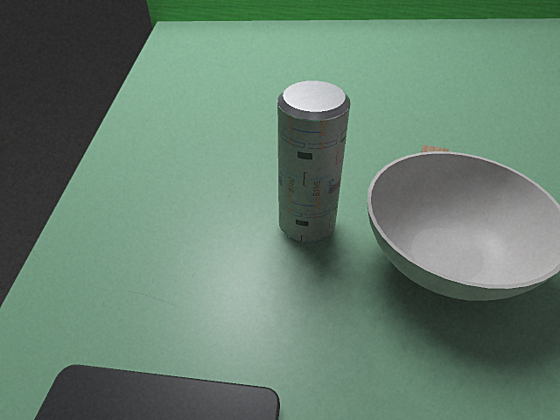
How much more distant from the viewpoint is the surface at (535, 218) than the surface at (307, 366)? Answer in cm. Return JSON.
Answer:
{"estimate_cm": 5.2}
How much more distant from the viewpoint is the bowl @ (465, 225) than the can @ (311, 157)? Answer in cm. Return JSON.
Answer:
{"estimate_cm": 7.7}
How much more distant from the viewpoint is the surface at (216, 227) than the surface at (201, 384)? Answer in cm. Return JSON.
Answer:
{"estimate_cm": 11.5}
How much more distant from the viewpoint is the surface at (133, 227) than the surface at (401, 313)? Answer in cm. Return JSON.
Answer:
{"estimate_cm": 6.9}
Compute the depth of the surface at (331, 189) in camera coordinates. Answer in cm. Return JSON.
Answer:
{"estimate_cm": 34.0}
Work out how far the can @ (311, 157) is from the bowl @ (465, 225). Answer in cm. Return JSON.
Answer:
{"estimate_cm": 17.4}
Compute the norm of the vector from the surface at (307, 366) to the surface at (201, 384). Answer in cm. Return JSON.
Answer:
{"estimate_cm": 7.4}
